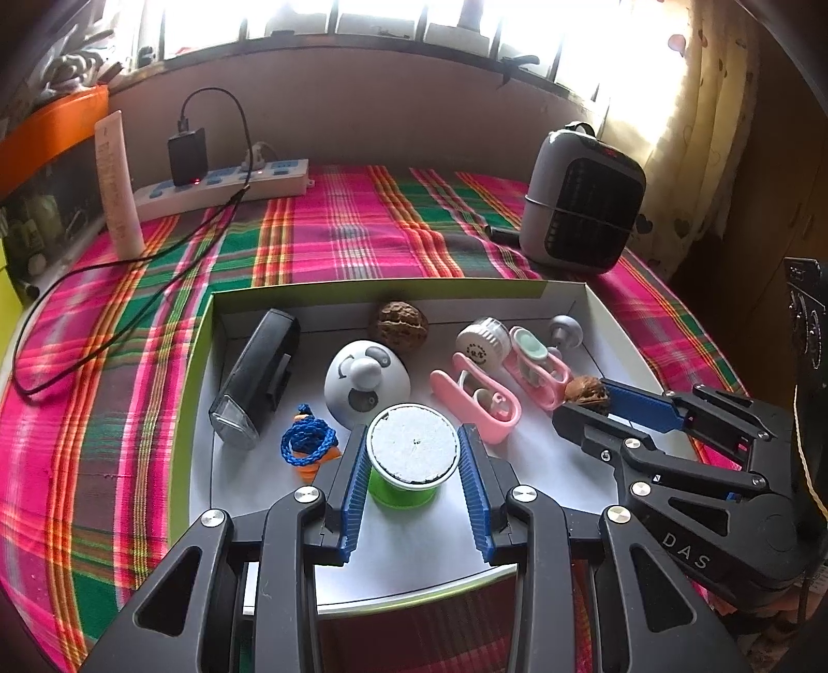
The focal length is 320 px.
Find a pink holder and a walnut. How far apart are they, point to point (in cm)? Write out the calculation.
Pink holder: pixel (475, 398), depth ≈ 15.0 cm
Walnut: pixel (398, 325), depth ≈ 15.8 cm
Gap across the image ≈ 5.1 cm
Depth gap = 15.8 - 15.0 = 0.8 cm
Straight-line distance = sqrt(gap across the image^2 + depth gap^2) = sqrt(5.1^2 + 0.8^2) = 5.2 cm
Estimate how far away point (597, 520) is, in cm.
6.9
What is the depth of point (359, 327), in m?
0.18
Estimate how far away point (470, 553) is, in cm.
11.2
